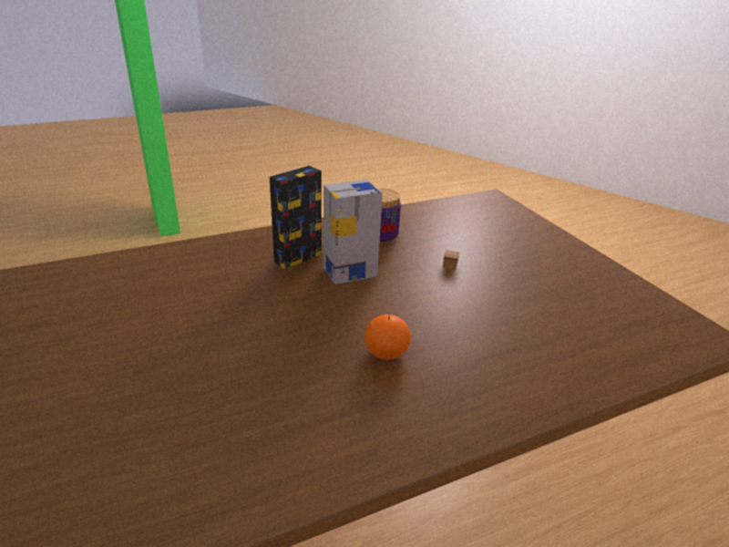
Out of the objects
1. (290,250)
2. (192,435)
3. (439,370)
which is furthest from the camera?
(290,250)

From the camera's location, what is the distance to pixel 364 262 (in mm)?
1053

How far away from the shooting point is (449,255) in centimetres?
111.2

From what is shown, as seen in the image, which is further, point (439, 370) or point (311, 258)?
point (311, 258)

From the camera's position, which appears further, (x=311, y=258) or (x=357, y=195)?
(x=311, y=258)

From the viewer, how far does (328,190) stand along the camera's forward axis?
3.243 feet

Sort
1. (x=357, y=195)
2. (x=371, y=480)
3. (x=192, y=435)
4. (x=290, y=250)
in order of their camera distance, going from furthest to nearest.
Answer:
(x=290, y=250) → (x=357, y=195) → (x=192, y=435) → (x=371, y=480)

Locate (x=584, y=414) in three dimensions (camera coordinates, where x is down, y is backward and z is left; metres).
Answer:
(0.204, -0.786, -0.319)

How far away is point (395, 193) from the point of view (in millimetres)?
1198

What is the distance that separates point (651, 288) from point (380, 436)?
2.241 feet

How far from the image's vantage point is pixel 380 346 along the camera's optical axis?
2.738 feet

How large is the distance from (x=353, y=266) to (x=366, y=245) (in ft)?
0.16

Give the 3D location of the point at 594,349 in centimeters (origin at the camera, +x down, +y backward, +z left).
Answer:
(12.8, -91.4, -38.8)

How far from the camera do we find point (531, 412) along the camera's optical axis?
78.5cm

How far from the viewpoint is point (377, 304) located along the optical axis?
3.291 feet

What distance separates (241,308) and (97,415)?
0.30 metres

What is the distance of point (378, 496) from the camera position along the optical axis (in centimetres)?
65.7

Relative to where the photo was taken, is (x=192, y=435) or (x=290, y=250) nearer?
(x=192, y=435)

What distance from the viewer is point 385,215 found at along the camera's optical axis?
3.841 ft

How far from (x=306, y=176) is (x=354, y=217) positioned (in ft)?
0.43

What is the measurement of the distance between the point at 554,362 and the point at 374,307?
12.63 inches

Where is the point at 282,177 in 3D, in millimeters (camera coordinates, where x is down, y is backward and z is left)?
(-180, -1017, 153)

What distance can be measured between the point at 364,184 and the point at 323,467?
0.53 m
